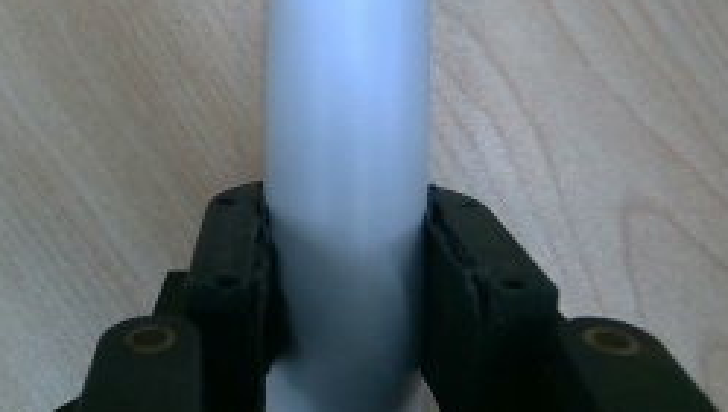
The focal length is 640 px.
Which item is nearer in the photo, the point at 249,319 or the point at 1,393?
the point at 249,319

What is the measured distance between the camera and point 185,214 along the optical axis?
109 millimetres

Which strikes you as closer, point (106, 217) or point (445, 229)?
point (445, 229)

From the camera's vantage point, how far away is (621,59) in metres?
0.112

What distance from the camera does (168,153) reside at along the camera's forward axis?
0.108 metres

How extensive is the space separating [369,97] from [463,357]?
0.034 meters

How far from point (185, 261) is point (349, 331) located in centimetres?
3.9

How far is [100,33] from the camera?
0.343 ft

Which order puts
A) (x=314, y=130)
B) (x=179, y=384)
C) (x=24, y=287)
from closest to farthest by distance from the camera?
(x=179, y=384) → (x=314, y=130) → (x=24, y=287)

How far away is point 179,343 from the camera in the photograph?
0.223ft

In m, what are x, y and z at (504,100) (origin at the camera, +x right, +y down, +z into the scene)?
(0.023, -0.018, 0.112)

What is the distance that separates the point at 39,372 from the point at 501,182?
8.9 cm

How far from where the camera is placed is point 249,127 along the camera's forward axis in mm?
109

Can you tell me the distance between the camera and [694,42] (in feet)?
0.371

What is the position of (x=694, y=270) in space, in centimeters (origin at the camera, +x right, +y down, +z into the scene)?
(5.7, 1.1, 11.7)

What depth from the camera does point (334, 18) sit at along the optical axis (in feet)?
0.261

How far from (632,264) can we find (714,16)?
44 mm

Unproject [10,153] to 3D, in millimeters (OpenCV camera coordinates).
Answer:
(-62, -9, 105)

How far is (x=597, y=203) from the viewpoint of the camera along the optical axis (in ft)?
0.377

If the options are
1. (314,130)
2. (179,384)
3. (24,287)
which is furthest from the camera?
(24,287)

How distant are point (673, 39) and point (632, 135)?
0.057ft

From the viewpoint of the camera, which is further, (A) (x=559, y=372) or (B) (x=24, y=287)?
(B) (x=24, y=287)

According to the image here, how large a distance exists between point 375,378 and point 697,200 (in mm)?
67
